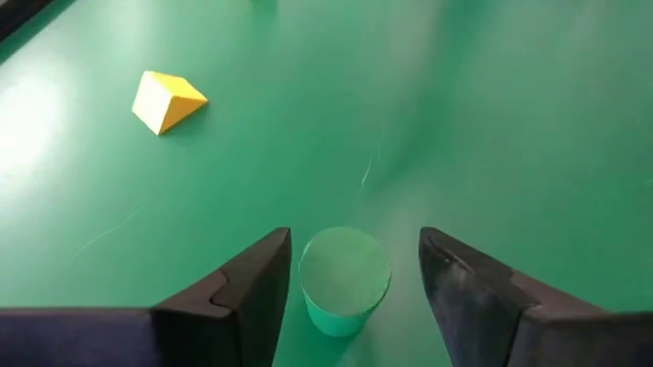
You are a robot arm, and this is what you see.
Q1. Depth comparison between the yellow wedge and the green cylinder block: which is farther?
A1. the yellow wedge

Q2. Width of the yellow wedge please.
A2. ~3.5 cm

